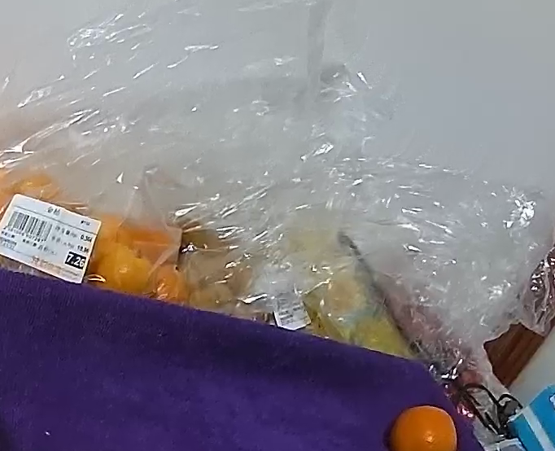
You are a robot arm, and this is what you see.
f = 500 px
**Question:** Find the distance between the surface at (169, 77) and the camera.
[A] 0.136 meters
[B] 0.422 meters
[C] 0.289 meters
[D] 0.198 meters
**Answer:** C

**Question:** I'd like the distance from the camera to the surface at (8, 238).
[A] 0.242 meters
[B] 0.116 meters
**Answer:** A

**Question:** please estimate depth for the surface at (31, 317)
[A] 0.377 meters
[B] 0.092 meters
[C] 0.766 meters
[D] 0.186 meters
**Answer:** D

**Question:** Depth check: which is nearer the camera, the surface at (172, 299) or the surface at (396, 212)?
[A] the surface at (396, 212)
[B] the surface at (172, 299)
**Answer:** B

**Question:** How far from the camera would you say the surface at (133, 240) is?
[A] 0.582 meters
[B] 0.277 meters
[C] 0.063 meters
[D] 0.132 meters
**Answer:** B

